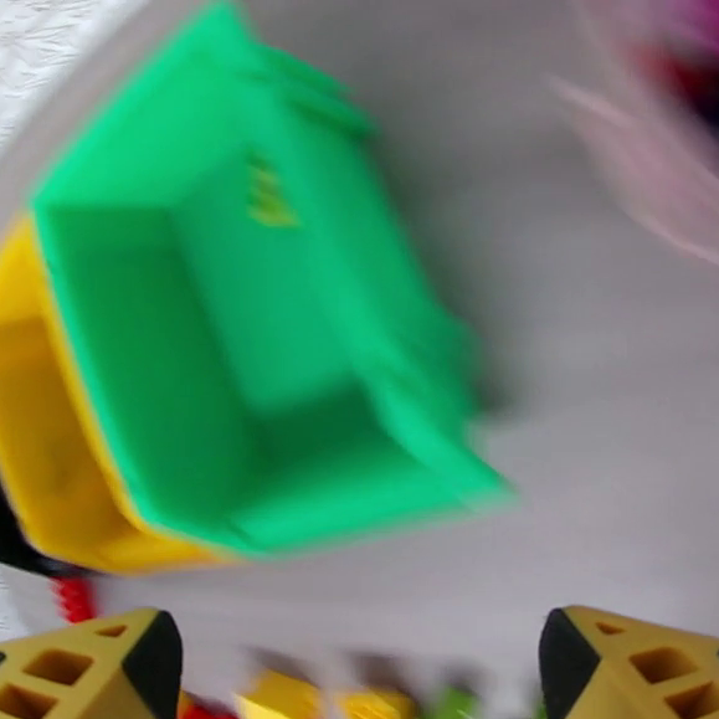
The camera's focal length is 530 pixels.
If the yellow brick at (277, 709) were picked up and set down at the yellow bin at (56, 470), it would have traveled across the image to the left.
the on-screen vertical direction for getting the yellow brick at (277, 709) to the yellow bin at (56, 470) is up
